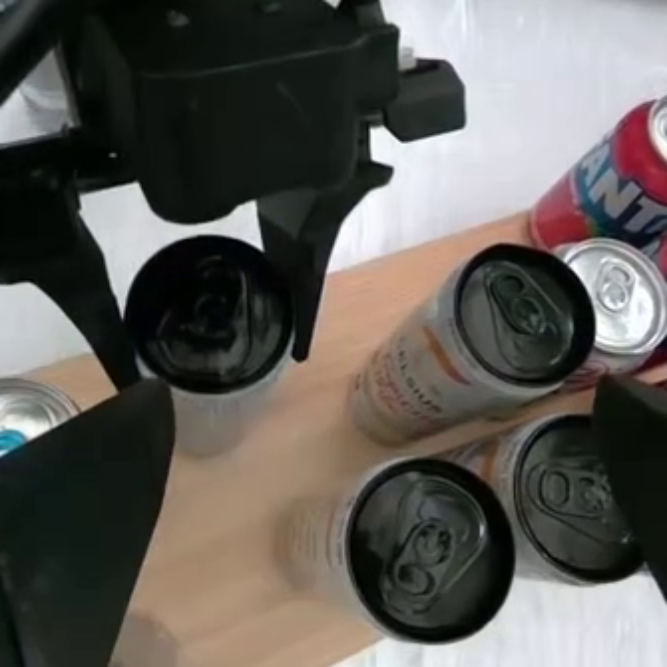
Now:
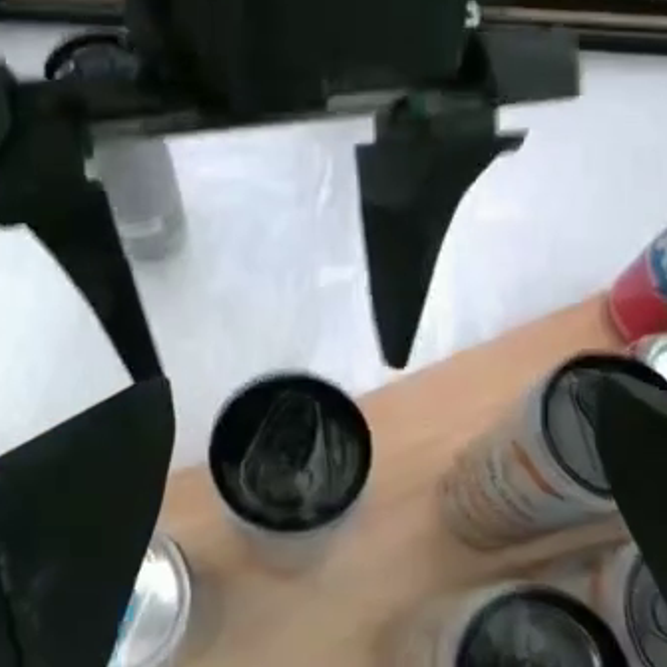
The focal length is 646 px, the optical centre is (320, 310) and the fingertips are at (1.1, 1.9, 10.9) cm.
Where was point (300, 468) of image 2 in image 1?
[221, 331]
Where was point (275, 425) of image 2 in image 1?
[196, 291]
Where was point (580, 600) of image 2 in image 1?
[470, 471]
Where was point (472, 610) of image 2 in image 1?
[368, 479]
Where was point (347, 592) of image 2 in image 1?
[255, 477]
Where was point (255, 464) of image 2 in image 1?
[174, 327]
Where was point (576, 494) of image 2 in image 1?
[482, 379]
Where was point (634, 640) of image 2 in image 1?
[518, 510]
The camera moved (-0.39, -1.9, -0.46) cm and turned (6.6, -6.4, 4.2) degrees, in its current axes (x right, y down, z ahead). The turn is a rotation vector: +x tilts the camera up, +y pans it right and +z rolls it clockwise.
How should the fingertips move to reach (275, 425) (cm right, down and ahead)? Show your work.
Same point in image 1: (196, 291)
Lens distortion: small
Without the rotation = (196, 291) rotated by (-6.6, 6.4, -4.2) degrees = (271, 372)
Parallax in y = 372 − 425 = -53 px
Pixels from centre = 372 − 310 = 62 px
Depth = (focal length × move down − pixels from centre × move ahead) ÷ parallax = (646 × (-1.9) − 62 × (-0.46)) ÷ (-53) = (-1227.4 − (-28.52)) ÷ (-53) = -1198.88 ÷ (-53) = 22.6 cm
Right of the camera = (x − centre x) × depth ÷ focal length = (275 − 320) × 22.6 ÷ 646 = -1.6 cm
Down from the camera = (y − centre y) × depth ÷ focal length = (425 − 310) × 22.6 ÷ 646 = 4.0 cm
From the fingertips = (right, down, depth) − fingertips = (-1.6, 4.0, 22.6) − (1.1, 1.9, 10.9) = (-2.7, 2.1, 11.7) cm
Would the fingertips close on that exact spot? no
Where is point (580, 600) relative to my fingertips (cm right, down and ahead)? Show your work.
Same point in image 1: (470, 471)
Lens distortion: small
Without the rotation = (470, 471) rotated by (-6.6, 6.4, -4.2) degrees = (571, 545)
Parallax in y = 545 − 600 = -55 px
Pixels from centre = 545 − 310 = 235 px
Depth = (focal length × move down − pixels from centre × move ahead) ÷ parallax = (646 × (-1.9) − 235 × (-0.46)) ÷ (-55) = (-1227.4 − (-108.1)) ÷ (-55) = -1119.3 ÷ (-55) = 20.4 cm
Right of the camera ≈ 8.3 cm
Down from the camera ≈ 9.3 cm
From the fingertips = (right, down, depth) − fingertips = (8.3, 9.3, 20.4) − (1.1, 1.9, 10.9) = (7.2, 7.4, 9.5) cm
Would the fingertips close on that exact spot? no
